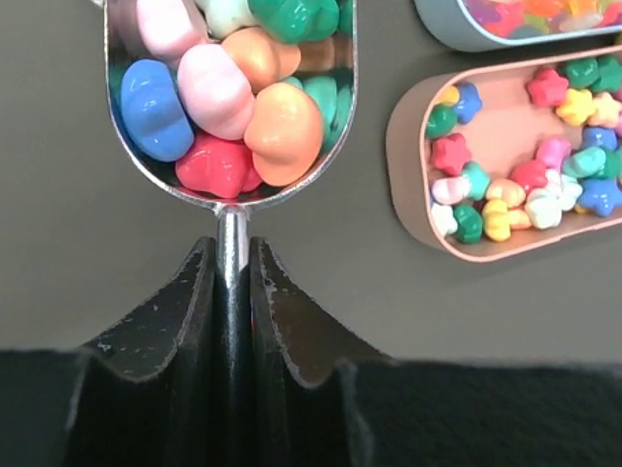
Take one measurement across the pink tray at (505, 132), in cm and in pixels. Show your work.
Real span: about 10.7 cm
Opposite edges: (527, 62), (556, 240)
Span in the image = sqrt((556 - 527)^2 + (240 - 62)^2) = 180 px
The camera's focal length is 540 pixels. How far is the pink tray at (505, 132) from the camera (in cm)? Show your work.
Distance = focal length * real span / span in the image = 540 * 10.7 / 180 = 32.1 cm
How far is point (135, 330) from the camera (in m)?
0.09
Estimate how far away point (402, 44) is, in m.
0.31
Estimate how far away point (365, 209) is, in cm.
30.9
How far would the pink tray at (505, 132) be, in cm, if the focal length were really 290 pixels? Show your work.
Distance = focal length * real span / span in the image = 290 * 10.7 / 180 = 17.2 cm
